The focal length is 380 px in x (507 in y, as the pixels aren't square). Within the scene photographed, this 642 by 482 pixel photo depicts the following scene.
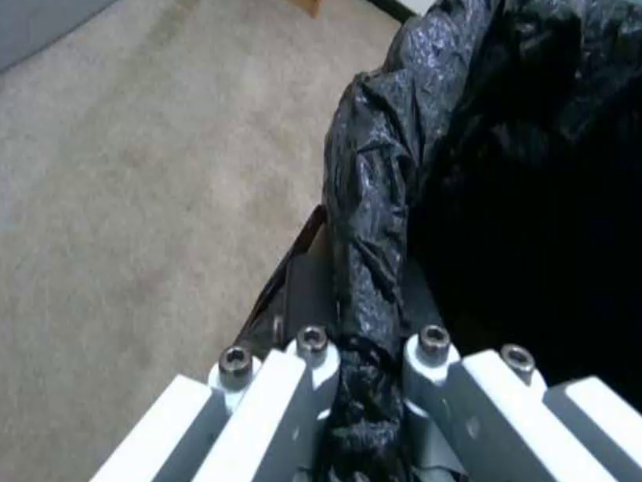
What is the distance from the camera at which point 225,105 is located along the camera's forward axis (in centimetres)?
74.0

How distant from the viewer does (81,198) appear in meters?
0.51

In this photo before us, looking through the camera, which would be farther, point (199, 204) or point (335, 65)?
point (335, 65)

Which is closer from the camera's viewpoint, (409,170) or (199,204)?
(409,170)

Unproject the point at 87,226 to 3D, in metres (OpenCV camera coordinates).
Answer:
(-0.303, -0.014, 0.490)

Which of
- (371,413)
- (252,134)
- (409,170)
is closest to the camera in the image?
(371,413)

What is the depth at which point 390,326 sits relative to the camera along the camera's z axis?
96 millimetres

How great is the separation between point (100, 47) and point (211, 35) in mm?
241

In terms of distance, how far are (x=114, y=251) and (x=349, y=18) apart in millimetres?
984

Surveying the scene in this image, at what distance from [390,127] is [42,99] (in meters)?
0.63

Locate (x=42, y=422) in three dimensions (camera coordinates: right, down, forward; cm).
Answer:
(-27.4, 13.4, 36.7)

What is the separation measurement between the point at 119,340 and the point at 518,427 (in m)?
0.46

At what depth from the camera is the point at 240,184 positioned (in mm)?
649

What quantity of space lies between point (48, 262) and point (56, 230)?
0.04m

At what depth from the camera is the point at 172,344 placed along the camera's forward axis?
18.17 inches

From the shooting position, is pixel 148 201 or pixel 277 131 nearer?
pixel 148 201

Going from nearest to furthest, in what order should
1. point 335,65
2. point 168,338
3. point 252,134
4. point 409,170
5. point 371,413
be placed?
point 371,413 → point 409,170 → point 168,338 → point 252,134 → point 335,65

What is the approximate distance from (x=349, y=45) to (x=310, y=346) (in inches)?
44.59

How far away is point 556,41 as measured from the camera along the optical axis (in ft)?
0.53

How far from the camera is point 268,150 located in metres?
0.72

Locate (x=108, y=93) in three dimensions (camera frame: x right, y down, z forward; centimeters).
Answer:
(-34.8, -18.1, 62.2)

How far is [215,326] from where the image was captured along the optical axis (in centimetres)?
49.8

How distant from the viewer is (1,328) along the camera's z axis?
390mm
